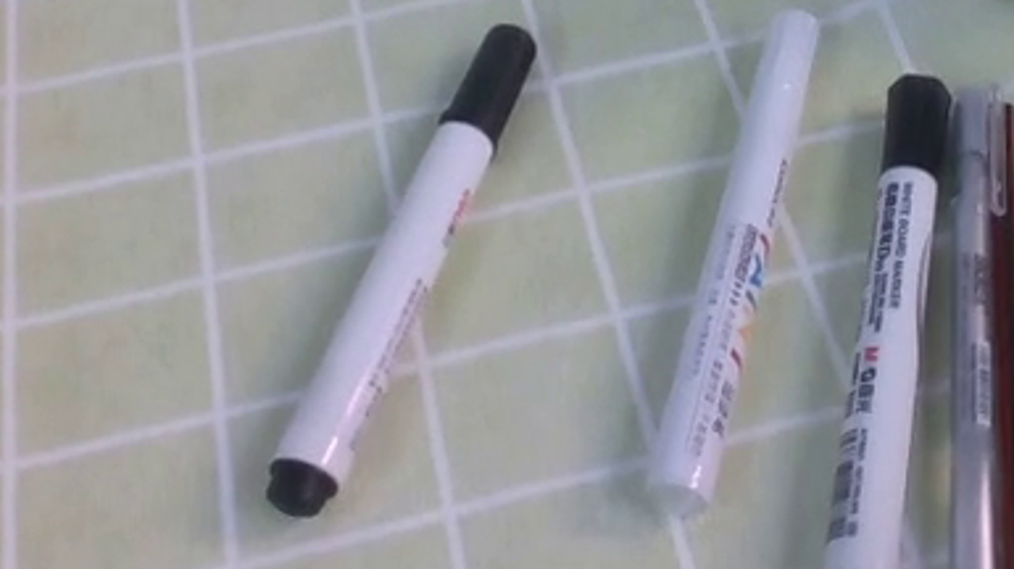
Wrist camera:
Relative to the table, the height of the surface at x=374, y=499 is 0.0 centimeters.
